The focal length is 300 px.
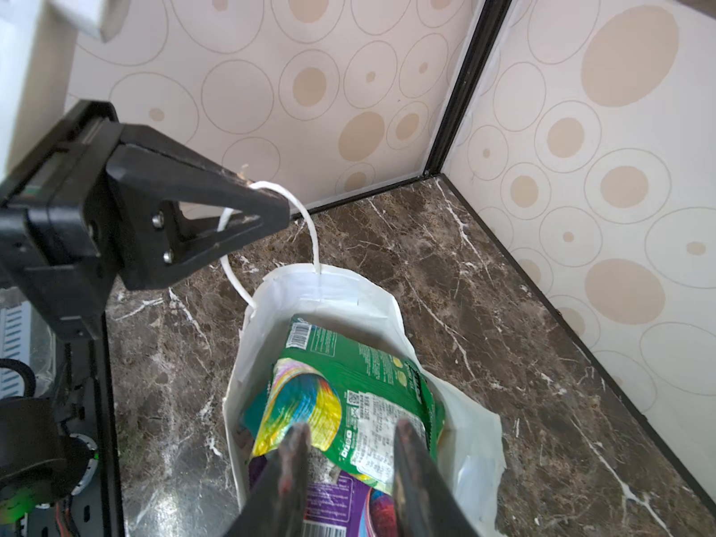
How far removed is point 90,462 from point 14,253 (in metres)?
0.397

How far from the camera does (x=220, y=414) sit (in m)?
0.417

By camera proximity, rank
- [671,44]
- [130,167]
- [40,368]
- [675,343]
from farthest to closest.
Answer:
[675,343]
[40,368]
[671,44]
[130,167]

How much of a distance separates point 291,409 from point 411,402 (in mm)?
106

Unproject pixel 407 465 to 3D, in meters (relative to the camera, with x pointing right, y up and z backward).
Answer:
(0.013, -0.048, -0.079)

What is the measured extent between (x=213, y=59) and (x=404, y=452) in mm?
474

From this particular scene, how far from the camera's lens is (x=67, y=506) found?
0.339m

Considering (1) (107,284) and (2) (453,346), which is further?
(2) (453,346)

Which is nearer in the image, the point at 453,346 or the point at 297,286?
the point at 297,286

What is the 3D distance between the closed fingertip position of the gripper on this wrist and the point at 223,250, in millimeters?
117

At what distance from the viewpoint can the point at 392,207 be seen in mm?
654

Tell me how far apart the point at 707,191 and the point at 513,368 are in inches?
12.73

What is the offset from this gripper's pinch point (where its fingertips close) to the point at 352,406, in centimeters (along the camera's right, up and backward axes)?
(-0.1, -4.7, -13.1)

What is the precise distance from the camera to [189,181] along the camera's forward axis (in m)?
0.133

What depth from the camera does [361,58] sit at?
19.01 inches

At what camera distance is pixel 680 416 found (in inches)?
18.83

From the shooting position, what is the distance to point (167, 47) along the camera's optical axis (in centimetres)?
35.4

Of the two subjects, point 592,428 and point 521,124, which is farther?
point 521,124

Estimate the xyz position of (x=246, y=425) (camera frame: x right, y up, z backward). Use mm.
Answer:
(-97, -127, -260)

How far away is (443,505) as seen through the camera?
64 mm

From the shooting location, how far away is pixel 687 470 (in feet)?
1.574

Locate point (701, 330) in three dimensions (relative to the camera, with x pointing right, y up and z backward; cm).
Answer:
(47.0, -7.8, -42.6)

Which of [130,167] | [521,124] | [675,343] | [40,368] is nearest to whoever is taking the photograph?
[130,167]

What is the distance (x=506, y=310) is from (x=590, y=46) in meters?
0.392

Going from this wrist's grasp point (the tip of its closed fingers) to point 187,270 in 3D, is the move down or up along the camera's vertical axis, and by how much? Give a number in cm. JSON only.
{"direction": "up", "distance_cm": 4.9}

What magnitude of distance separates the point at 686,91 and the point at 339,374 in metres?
0.504

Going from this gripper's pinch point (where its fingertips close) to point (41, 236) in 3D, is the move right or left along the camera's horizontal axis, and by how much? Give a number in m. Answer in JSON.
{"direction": "left", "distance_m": 0.103}
